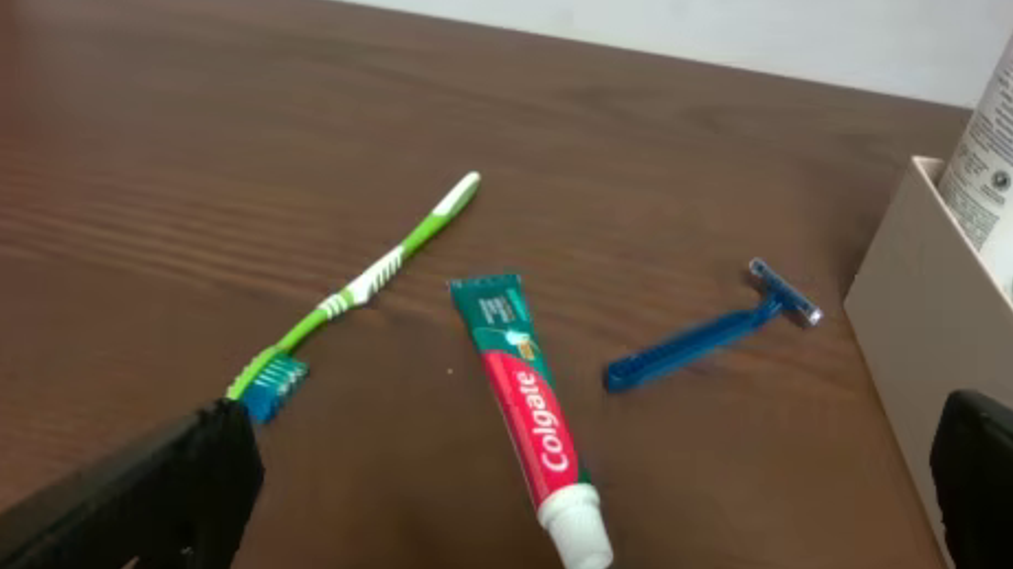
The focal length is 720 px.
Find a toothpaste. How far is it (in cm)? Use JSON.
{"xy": [488, 297], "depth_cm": 32.4}
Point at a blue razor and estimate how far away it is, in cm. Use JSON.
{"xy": [684, 350], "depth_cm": 32.2}
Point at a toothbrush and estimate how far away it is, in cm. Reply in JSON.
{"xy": [273, 374], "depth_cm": 27.7}
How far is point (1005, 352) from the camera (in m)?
0.233
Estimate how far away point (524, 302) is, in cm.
34.3
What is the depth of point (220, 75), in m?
0.482
